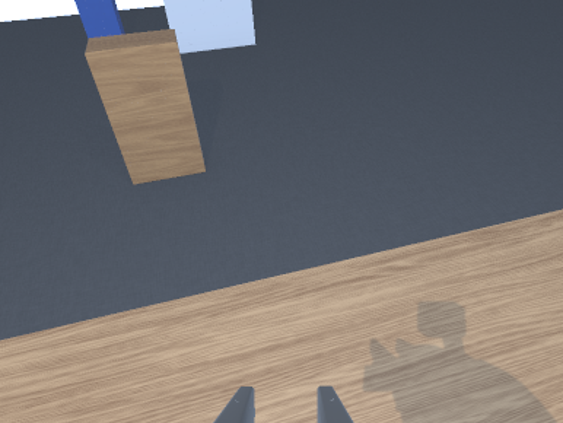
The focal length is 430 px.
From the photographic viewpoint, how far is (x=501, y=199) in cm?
172.4

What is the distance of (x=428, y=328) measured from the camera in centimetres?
43.5

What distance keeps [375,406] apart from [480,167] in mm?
1770

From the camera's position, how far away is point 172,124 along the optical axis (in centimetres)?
181.1

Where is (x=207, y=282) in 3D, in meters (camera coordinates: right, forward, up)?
(-0.252, 1.491, -0.245)

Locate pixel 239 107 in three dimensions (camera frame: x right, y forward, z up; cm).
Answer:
(-23.0, 245.4, 58.3)

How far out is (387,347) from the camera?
0.422 meters

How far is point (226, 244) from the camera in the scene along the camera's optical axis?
5.337 feet

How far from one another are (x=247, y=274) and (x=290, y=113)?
1168 mm

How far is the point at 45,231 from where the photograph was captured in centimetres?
174.8

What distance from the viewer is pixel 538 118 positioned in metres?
2.191

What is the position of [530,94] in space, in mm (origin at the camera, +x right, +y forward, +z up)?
(1433, 2402, 677)

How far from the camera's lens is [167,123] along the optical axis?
5.909ft

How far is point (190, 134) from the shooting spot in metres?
1.857
